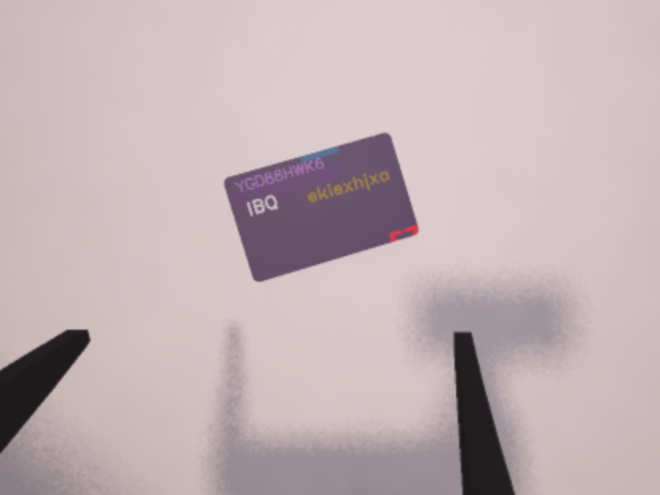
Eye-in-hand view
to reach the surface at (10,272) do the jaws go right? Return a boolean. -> false
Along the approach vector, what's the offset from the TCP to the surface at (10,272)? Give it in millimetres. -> 107 mm
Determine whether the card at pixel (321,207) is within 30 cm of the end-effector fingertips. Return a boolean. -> true
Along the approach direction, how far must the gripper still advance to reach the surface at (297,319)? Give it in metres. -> 0.112 m
